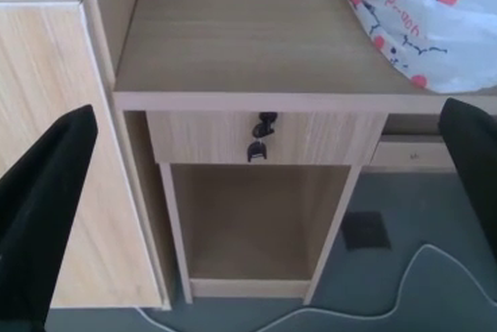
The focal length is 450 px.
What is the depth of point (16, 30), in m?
0.42
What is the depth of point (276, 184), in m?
1.09
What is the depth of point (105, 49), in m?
0.46
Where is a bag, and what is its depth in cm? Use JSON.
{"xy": [457, 19], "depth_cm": 43.1}
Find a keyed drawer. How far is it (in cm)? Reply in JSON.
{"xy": [200, 136], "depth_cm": 55.0}
